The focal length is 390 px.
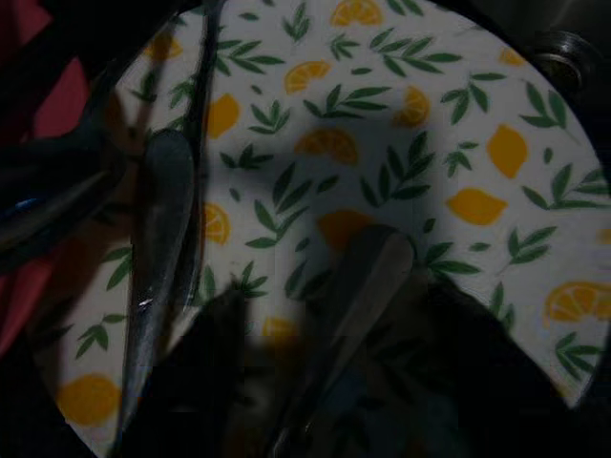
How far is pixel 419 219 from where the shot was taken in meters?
0.12

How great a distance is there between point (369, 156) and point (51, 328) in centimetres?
10.7

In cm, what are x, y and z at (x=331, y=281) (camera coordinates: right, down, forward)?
(0.6, 1.5, 10.9)

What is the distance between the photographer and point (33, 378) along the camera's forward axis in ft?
0.35

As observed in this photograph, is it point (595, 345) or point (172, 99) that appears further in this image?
point (172, 99)

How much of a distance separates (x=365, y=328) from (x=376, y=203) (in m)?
0.04

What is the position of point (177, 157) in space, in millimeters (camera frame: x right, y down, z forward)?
(-41, -22, 119)

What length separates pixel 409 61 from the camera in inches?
5.31

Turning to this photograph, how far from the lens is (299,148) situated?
126 mm

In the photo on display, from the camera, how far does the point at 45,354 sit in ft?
0.35

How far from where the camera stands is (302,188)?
0.12 meters

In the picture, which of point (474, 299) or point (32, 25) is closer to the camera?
point (474, 299)

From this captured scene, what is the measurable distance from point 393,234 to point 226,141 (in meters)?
0.06

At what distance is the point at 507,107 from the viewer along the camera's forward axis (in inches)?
5.01

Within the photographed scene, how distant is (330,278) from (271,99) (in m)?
0.07

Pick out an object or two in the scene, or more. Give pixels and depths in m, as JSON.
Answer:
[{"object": "spoon", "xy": [359, 285], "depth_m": 0.097}]

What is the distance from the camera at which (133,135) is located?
0.429 ft

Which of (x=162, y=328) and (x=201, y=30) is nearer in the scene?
(x=162, y=328)
